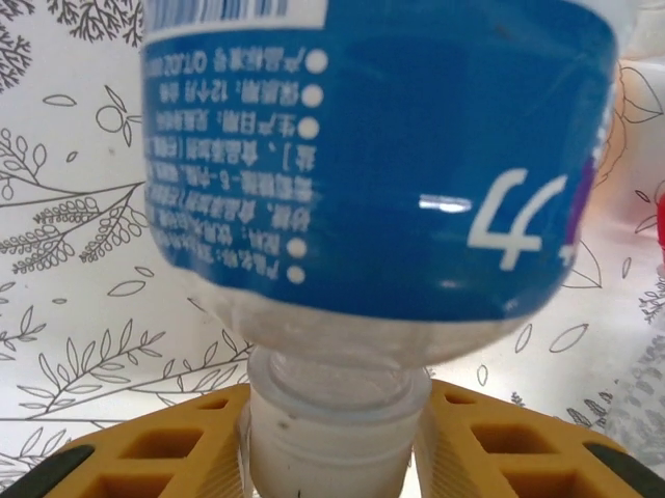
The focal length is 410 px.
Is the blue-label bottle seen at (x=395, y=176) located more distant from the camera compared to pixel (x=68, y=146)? no
